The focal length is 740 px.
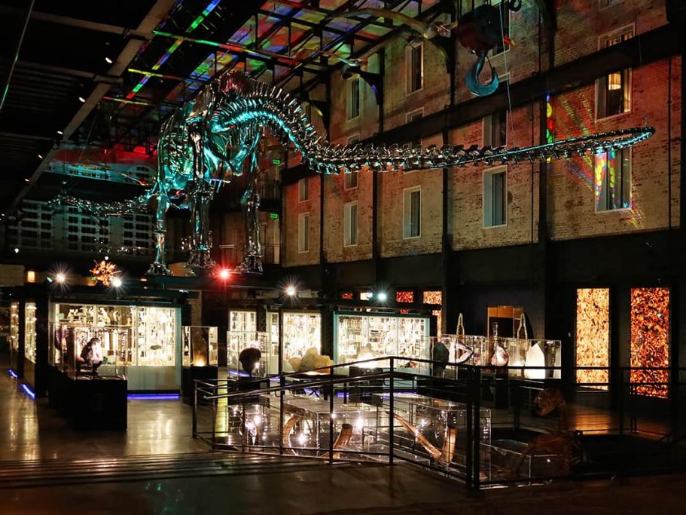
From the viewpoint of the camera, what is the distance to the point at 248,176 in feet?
37.0

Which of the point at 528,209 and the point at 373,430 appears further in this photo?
the point at 528,209

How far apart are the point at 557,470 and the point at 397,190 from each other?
15469 mm

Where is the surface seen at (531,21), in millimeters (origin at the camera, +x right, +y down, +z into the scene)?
(4619, -5782, 17949)

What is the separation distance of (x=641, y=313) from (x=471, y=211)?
6029 millimetres

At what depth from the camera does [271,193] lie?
31.7 metres

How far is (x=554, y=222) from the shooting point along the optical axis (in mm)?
17284

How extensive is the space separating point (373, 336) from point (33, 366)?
24.7ft

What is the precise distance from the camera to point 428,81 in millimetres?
21918

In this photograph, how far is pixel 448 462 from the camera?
8.24 metres

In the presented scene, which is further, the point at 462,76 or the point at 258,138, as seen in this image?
the point at 462,76

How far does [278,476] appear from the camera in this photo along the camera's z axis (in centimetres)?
626

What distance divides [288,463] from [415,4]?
58.2ft

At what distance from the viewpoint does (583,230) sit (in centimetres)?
1643

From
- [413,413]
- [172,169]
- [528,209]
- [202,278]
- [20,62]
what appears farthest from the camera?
[528,209]

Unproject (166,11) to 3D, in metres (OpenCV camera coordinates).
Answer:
(-1.34, -1.87, 5.62)

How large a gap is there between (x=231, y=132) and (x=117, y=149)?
25.9m

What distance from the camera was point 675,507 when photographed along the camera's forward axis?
5.55 metres

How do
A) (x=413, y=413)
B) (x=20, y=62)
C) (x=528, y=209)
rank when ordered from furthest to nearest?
1. (x=528, y=209)
2. (x=413, y=413)
3. (x=20, y=62)

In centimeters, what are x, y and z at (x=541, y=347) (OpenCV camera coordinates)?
(391, 178, 1439)

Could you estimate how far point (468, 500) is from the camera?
18.1ft

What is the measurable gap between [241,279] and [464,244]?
648 centimetres

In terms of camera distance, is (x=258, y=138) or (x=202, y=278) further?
(x=202, y=278)
